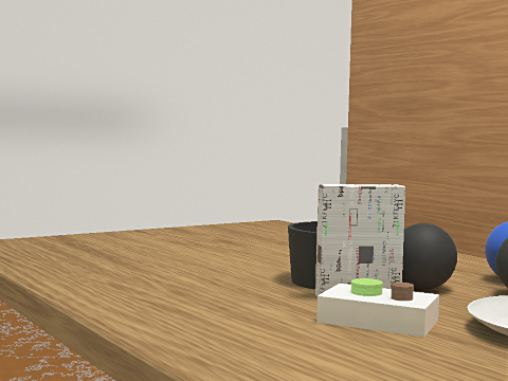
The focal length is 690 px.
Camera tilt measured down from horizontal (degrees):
5
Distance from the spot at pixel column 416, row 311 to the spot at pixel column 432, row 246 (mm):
145
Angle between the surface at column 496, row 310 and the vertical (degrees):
63
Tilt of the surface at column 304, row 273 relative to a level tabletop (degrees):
84
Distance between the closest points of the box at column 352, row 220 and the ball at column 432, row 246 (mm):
6
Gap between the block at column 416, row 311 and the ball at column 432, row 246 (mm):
82
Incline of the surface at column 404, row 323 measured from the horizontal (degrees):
90
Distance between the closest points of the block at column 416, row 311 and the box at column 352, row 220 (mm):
31
